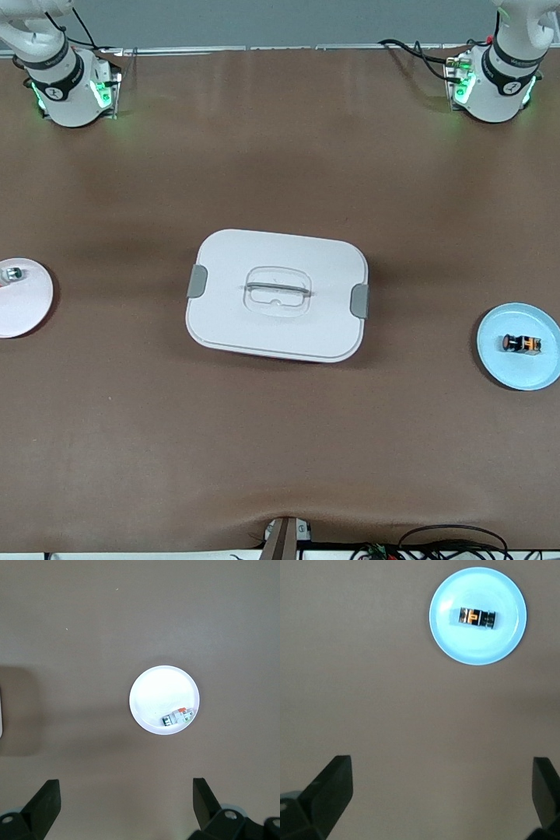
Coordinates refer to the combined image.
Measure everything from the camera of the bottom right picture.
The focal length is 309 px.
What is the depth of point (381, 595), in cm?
60.8
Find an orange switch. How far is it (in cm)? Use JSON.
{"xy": [476, 618], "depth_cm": 57.2}
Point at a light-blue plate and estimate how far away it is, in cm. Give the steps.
Location: (504, 638)
Endpoints: (478, 567), (478, 665)
Span in the image = 665 - 567 = 98 px
True span ≈ 18.5 cm
Depth = focal length · true span / span in the image = 309 · 18.5 / 98 = 58.3 cm
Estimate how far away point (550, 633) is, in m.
0.600
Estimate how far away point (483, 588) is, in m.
0.589
